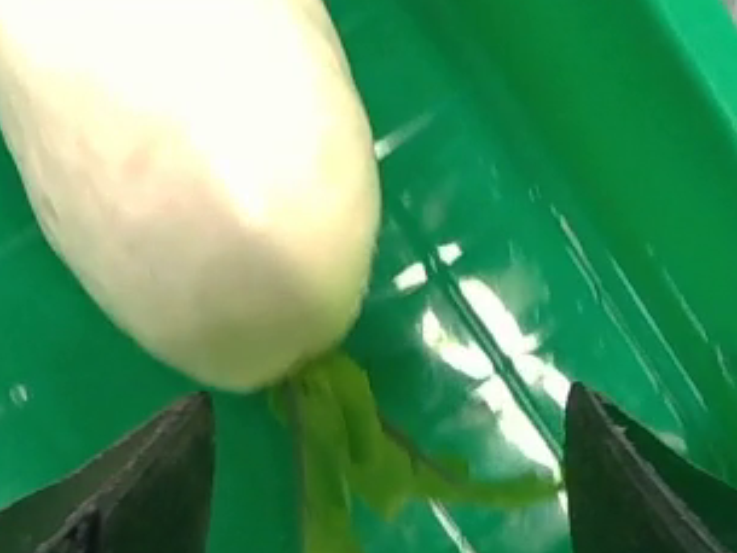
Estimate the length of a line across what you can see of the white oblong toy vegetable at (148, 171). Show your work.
True size: about 5.5 cm
Endpoints: (39, 224), (348, 75)
Apparent size = sqrt((348 - 39)^2 + (224 - 75)^2) = 343 px
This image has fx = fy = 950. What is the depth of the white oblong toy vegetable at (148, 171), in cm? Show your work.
Depth = focal length * true size / apparent size = 950 * 5.5 / 343 = 15.2 cm
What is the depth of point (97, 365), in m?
0.183
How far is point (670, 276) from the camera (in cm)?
18.5
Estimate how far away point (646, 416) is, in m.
0.204
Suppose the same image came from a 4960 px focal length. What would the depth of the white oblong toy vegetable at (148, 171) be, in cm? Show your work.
Depth = focal length * true size / apparent size = 4960 * 5.5 / 343 = 79.5 cm
